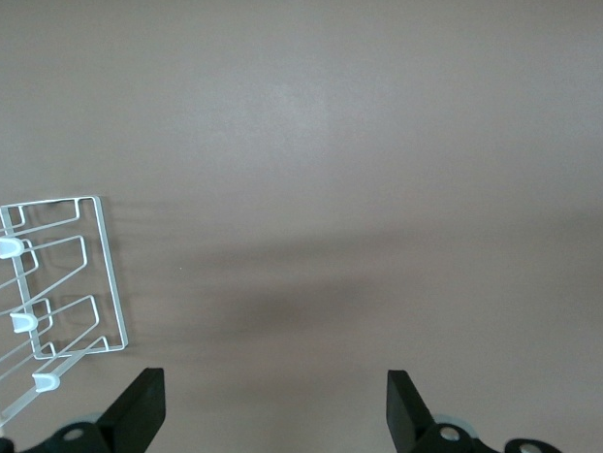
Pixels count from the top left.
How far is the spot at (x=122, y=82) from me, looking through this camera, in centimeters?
49.7

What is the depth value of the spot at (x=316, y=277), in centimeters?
54.7

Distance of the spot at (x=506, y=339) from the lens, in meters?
0.568

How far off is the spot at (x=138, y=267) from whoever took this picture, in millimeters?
540

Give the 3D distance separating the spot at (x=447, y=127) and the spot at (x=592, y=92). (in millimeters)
202

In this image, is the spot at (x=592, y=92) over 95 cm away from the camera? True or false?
false

